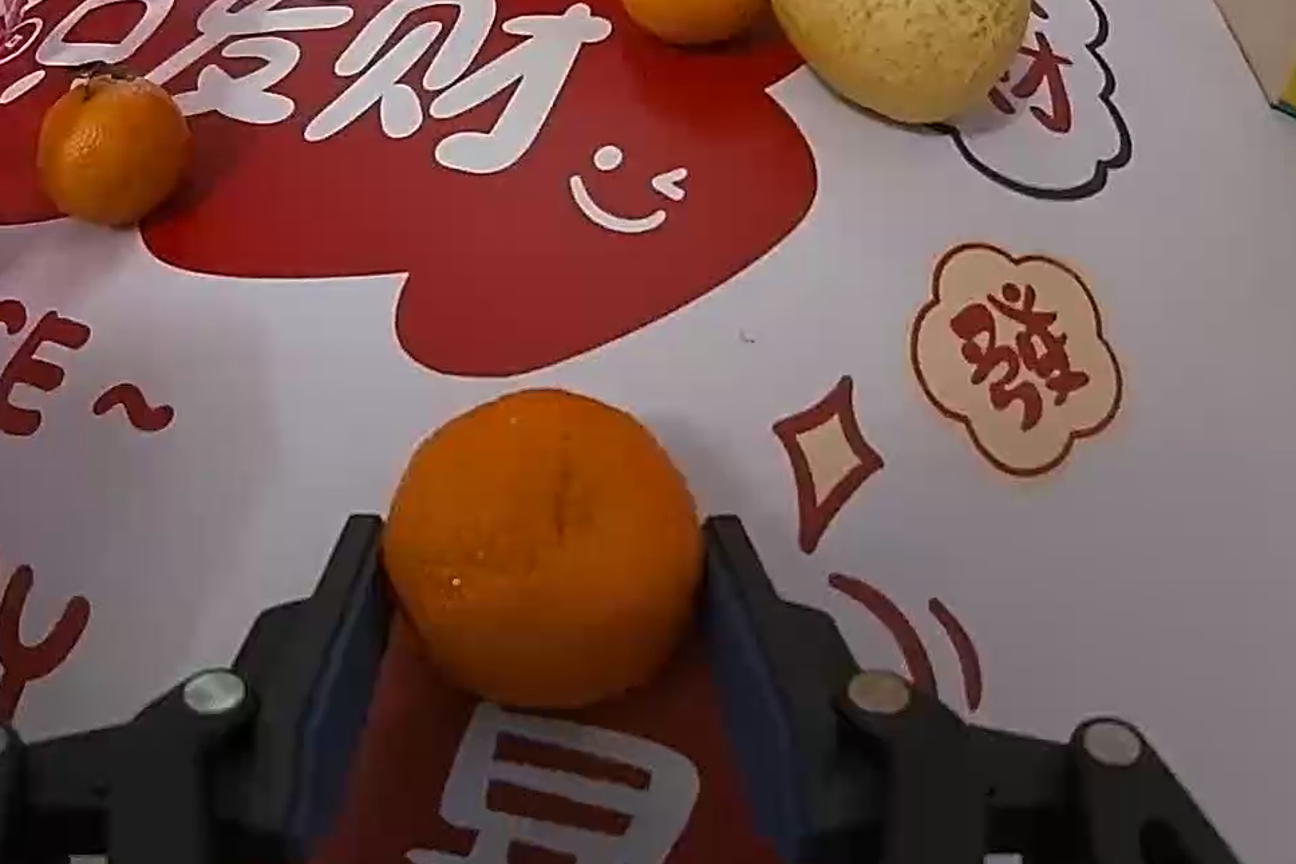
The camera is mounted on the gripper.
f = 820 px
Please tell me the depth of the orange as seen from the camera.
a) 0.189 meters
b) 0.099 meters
b) 0.099 meters
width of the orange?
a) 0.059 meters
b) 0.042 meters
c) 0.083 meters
b) 0.042 meters
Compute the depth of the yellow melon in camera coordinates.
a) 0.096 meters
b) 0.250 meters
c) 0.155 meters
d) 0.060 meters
c) 0.155 meters
